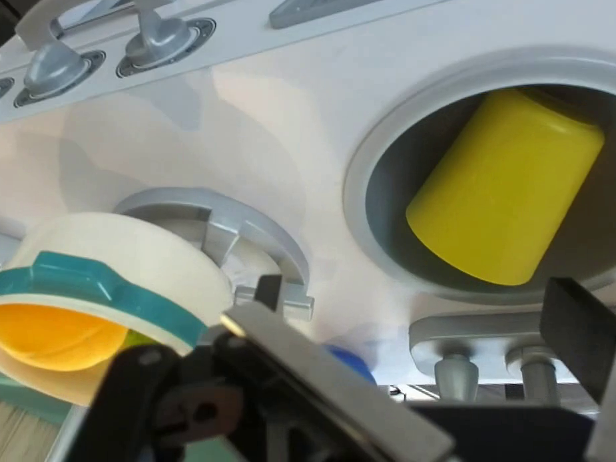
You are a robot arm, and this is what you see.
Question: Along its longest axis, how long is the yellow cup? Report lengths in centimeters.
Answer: 9.4 cm

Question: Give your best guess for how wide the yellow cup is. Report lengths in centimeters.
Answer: 6.5 cm

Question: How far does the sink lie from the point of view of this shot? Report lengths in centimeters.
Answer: 24.2 cm

